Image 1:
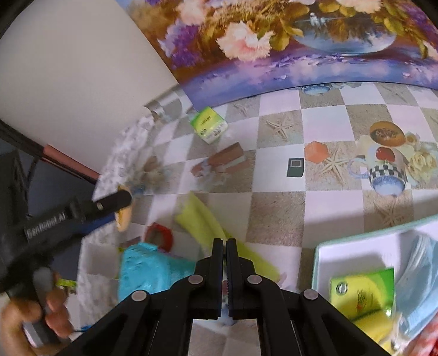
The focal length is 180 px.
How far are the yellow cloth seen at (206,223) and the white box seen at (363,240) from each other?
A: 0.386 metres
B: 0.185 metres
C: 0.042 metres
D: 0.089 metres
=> B
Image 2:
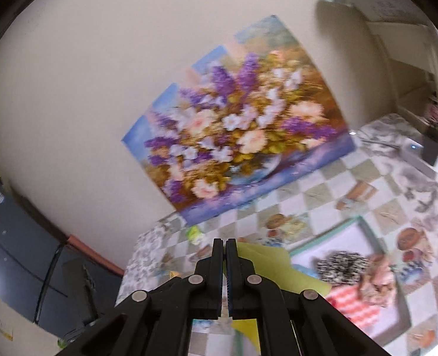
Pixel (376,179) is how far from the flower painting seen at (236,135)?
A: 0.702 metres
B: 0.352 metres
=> B
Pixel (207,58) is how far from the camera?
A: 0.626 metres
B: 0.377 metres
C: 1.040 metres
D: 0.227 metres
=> B
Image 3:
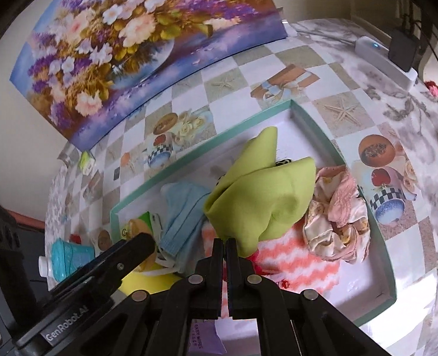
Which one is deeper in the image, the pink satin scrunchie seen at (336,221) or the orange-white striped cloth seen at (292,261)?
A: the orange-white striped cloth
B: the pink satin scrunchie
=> A
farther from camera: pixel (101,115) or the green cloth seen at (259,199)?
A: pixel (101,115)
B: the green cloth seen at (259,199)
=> A
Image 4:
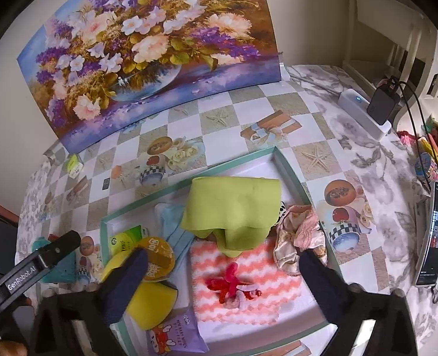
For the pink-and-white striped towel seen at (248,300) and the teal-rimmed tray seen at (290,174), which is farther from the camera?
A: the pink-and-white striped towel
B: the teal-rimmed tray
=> B
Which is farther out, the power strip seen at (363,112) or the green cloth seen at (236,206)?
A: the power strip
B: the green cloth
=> A
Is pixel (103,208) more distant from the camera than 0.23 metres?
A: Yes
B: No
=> A
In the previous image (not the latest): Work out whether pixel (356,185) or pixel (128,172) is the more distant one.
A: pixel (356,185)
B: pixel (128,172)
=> B
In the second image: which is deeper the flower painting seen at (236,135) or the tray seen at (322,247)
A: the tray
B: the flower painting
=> B
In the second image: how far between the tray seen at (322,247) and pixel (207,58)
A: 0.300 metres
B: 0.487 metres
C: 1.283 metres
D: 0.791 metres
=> B
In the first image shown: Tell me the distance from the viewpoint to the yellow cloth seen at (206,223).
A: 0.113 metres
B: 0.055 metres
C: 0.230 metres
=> C
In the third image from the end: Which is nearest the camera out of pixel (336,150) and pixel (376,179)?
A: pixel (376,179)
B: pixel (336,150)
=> A
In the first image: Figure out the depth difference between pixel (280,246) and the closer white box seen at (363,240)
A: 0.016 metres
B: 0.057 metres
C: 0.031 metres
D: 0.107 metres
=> B
